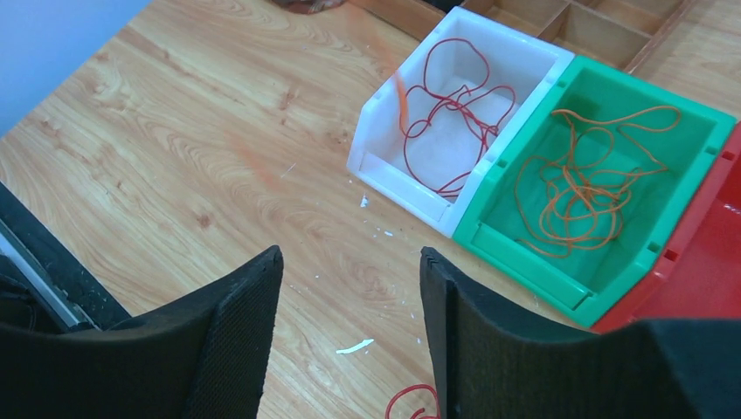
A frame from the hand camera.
The side of the image the white plastic bin @ x=529, y=63 must move toward to reach the red plastic bin @ x=688, y=288 is the right.
the on-screen vertical direction for getting the wooden divided tray @ x=611, y=30 to the green plastic bin @ x=624, y=93 is down
Looking at the image, the red plastic bin @ x=688, y=288 is positioned relative to the green plastic bin @ x=624, y=93 in this vertical direction: down.
Horizontal centring requires the green plastic bin @ x=624, y=93 to move toward the left.
Considering only the image's vertical axis, the way the red plastic bin @ x=688, y=288 lies from the white plastic bin @ x=529, y=63 is down.
To come in line with the gripper, the wooden divided tray @ x=611, y=30 has to travel across the image to the left.
